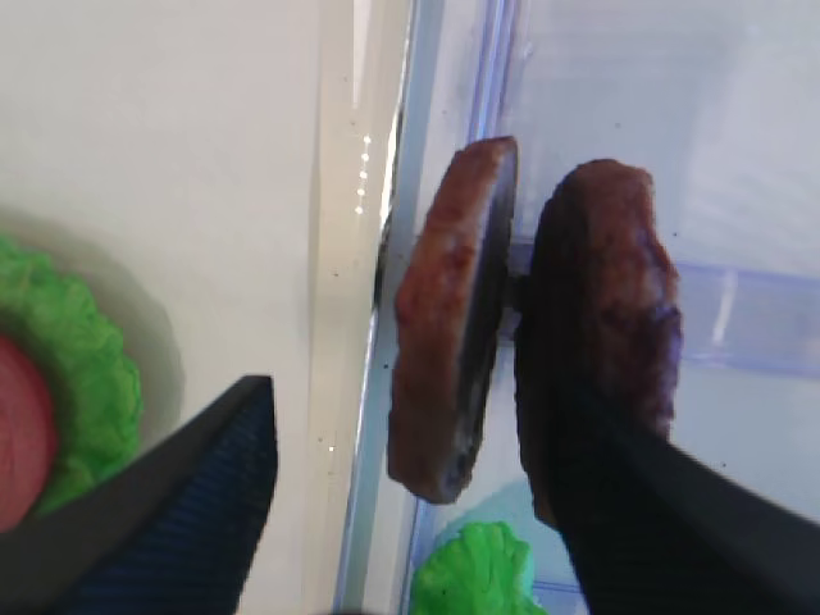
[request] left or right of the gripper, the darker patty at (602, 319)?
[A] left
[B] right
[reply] [B] right
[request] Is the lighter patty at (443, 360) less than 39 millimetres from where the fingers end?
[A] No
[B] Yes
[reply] [B] Yes
